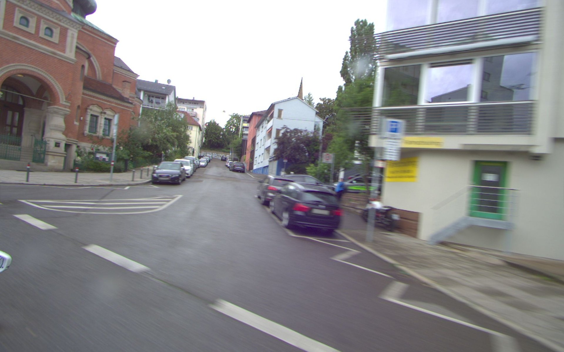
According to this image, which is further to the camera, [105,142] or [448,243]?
[105,142]

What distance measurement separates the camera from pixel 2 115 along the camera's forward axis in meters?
20.9

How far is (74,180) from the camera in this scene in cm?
1519

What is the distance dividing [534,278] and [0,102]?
3045 cm

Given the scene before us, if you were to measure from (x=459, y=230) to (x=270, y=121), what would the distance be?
39.1 meters

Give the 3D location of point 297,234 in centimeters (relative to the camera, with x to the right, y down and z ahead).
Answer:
(42, 143, 848)

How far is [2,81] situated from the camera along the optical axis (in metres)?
17.6

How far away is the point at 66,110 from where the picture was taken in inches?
808

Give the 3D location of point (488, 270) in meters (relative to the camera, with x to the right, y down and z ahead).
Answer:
(4.83, 1.95, 6.83)

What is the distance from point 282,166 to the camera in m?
35.3

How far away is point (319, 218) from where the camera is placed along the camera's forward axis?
28.3ft

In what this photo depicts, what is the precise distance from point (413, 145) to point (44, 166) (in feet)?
75.2

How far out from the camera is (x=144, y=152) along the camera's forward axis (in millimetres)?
26540

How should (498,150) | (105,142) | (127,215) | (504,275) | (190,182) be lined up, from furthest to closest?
1. (105,142)
2. (190,182)
3. (498,150)
4. (127,215)
5. (504,275)

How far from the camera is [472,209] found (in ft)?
32.0

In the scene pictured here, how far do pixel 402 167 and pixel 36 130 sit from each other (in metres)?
26.1

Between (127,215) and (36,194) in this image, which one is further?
(36,194)

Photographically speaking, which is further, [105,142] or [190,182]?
[105,142]

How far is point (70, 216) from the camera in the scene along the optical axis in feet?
22.4

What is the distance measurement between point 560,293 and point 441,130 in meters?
5.64

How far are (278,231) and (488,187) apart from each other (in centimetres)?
707

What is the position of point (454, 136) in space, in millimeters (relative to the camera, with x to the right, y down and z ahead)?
(5670, -1501, 9587)

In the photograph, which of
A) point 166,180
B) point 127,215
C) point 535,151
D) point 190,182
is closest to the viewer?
point 127,215
